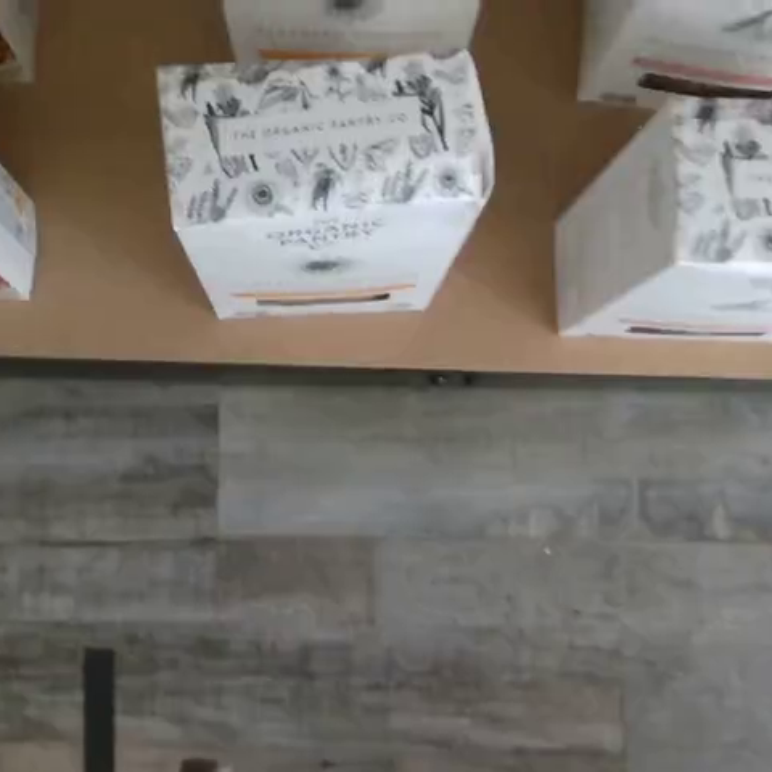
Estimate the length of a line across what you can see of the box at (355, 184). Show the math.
Physical size ≈ 12.2 cm
Opposite edges: (171, 194), (492, 178)
Apparent size = √((492 − 171)² + (194 − 178)²) = 321 px
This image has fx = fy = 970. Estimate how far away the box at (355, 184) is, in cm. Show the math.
Distance from the camera = focal length × physical size ÷ apparent size = 970 × 12.2 ÷ 321 = 36.9 cm
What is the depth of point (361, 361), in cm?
54.9
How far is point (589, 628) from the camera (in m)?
0.594
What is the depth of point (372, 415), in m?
0.615
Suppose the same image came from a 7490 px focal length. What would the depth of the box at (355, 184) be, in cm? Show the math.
Distance from the camera = focal length × physical size ÷ apparent size = 7490 × 12.2 ÷ 321 = 284.7 cm
